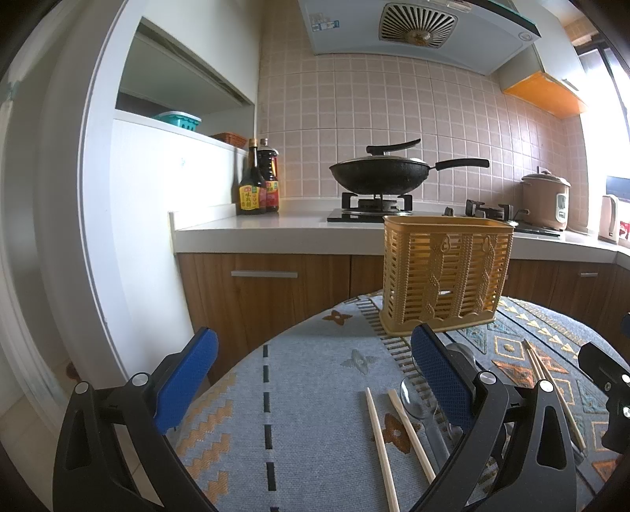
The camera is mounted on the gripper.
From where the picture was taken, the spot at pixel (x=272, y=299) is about 50.3 cm away.
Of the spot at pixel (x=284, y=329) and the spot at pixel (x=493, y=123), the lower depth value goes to the spot at pixel (x=284, y=329).
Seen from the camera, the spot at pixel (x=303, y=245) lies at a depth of 45.2 cm.
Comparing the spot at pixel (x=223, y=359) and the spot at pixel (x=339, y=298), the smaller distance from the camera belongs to the spot at pixel (x=339, y=298).
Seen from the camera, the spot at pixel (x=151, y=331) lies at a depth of 40.7 cm.
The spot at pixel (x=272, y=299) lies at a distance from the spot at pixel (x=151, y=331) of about 27.6 cm.
